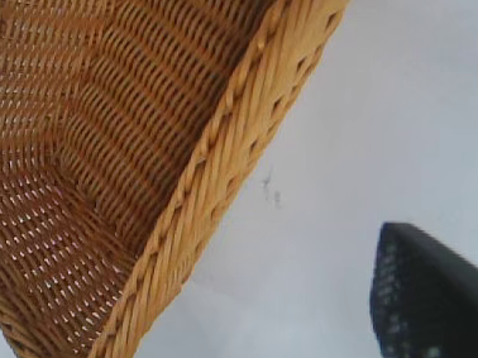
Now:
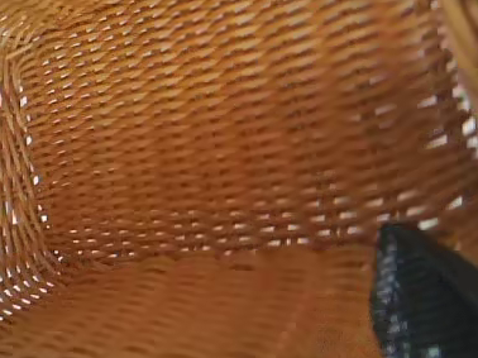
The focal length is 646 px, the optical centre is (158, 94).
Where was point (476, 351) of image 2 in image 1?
on the gripper
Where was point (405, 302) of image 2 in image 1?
on the gripper
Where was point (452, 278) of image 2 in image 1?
on the gripper
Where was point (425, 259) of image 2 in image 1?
on the gripper
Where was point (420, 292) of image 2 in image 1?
on the gripper
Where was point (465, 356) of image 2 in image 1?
on the gripper
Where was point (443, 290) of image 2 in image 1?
on the gripper
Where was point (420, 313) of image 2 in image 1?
on the gripper
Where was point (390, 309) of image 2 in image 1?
on the gripper
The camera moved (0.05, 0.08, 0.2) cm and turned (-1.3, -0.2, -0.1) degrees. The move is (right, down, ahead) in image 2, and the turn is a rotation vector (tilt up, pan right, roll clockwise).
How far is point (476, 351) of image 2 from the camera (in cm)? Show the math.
In image 1: it moves with the camera, so can't triangulate
Depth by eye: about 8.9 cm
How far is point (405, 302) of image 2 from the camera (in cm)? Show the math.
In image 1: it moves with the camera, so can't triangulate
Depth by eye: about 10.9 cm
